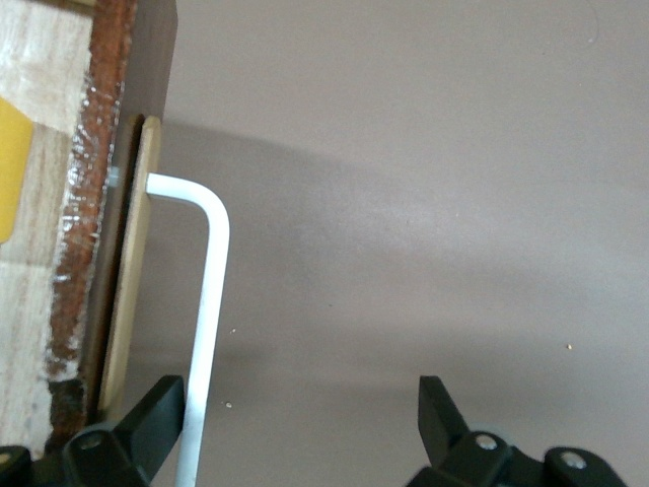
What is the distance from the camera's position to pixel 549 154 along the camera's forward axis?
373 mm

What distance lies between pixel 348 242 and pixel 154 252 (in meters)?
0.14

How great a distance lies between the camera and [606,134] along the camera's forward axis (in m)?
0.39

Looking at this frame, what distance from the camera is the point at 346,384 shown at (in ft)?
1.03

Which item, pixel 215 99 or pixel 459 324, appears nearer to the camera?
pixel 215 99

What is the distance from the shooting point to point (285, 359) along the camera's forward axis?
0.30 m

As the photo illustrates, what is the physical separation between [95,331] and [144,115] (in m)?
0.07

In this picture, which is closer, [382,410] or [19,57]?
[19,57]

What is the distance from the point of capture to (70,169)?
0.347 ft

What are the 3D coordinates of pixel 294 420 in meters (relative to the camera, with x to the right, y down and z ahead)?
(-0.026, 0.133, 0.303)

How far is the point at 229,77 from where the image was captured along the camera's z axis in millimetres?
295

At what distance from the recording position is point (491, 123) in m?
0.36

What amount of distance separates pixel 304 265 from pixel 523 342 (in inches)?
8.60

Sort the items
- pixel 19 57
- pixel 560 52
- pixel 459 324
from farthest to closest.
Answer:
pixel 560 52, pixel 459 324, pixel 19 57

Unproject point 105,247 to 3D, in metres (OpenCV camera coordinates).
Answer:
(-0.065, 0.000, 0.114)

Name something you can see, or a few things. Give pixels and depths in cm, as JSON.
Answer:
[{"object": "yellow block", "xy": [12, 167], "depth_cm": 15.3}]

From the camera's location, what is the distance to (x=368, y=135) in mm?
324

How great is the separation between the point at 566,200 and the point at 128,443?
15.94 inches
